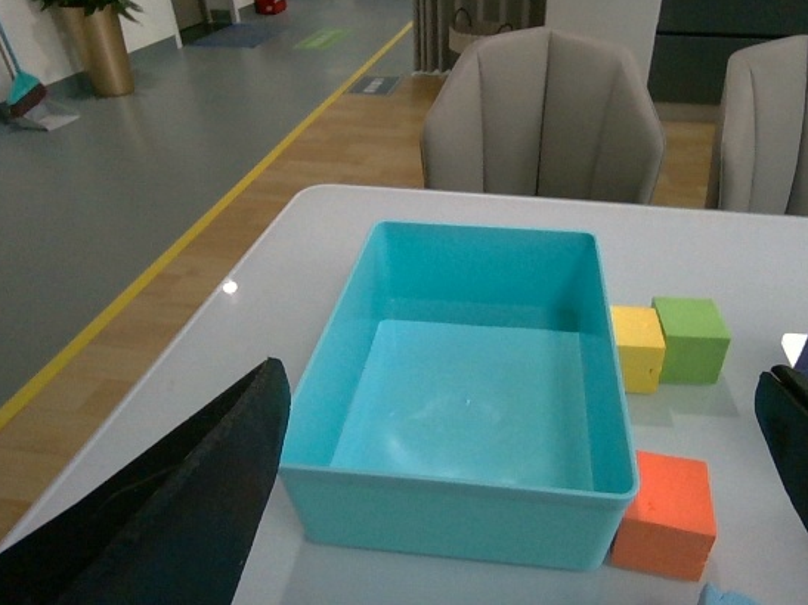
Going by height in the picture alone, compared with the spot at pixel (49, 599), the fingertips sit higher.
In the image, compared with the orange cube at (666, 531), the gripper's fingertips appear higher.
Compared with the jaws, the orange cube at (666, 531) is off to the right.
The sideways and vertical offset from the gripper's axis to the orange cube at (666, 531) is 13 cm to the right and 28 cm down.
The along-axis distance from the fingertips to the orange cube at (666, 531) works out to 17 cm.
